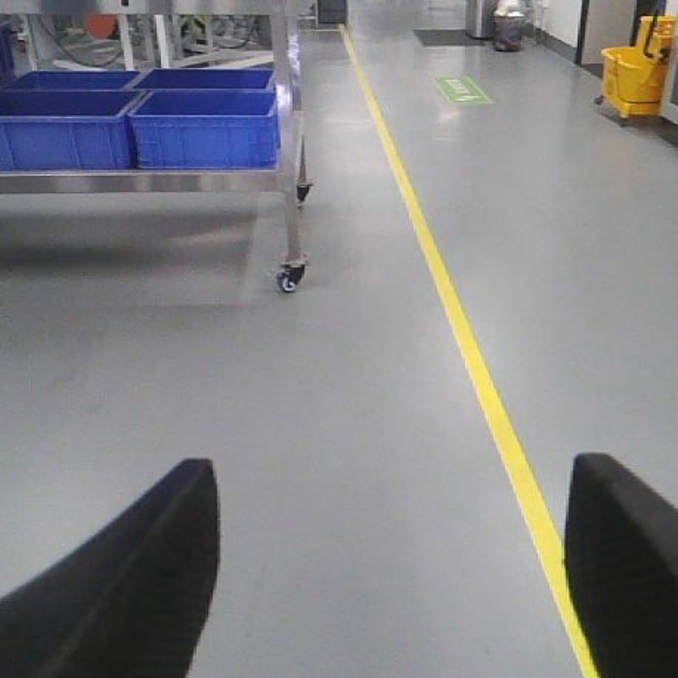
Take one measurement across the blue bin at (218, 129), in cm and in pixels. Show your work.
Physical size: about 40.7 cm
Opposite edges: (133, 129), (278, 129)
Apparent size = 278 - 133 = 145 px
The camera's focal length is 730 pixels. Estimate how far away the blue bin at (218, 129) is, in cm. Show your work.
Depth = focal length * physical size / apparent size = 730 * 40.7 / 145 = 204.9 cm
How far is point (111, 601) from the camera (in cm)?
7.7
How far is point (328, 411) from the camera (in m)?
1.783
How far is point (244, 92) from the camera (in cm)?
230.5
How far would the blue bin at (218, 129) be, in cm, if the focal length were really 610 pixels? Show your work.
Depth = focal length * physical size / apparent size = 610 * 40.7 / 145 = 171.2 cm
